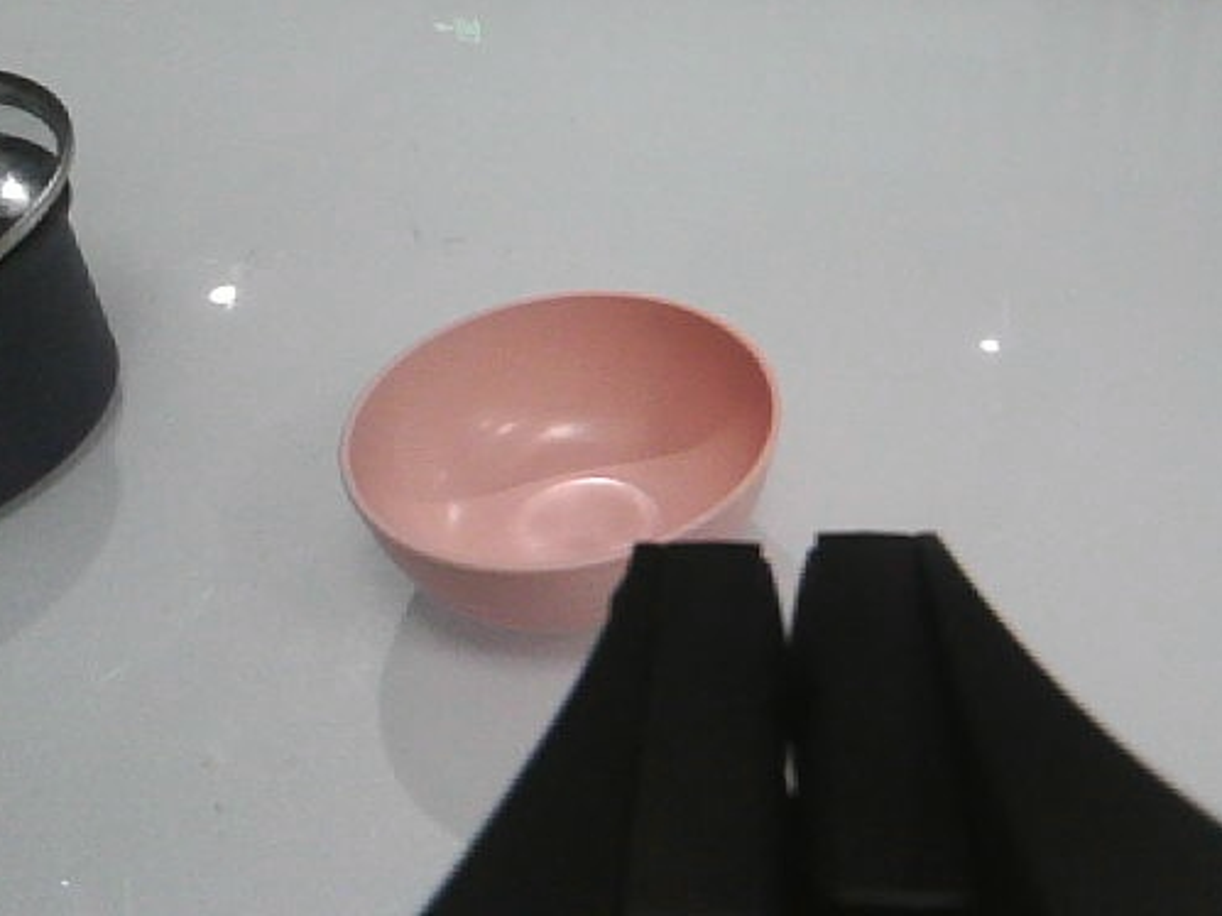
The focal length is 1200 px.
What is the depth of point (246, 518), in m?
0.421
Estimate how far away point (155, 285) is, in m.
0.545
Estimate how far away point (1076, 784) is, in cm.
7.8
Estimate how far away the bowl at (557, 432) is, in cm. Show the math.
True size ~ 13.0 cm
Edges: (397, 559), (731, 331)
Size in the image = sqrt((731 - 397)**2 + (559 - 331)**2) = 404 px
Distance from the camera = focal length * true size / size in the image = 1200 * 13.0 / 404 = 38.6 cm
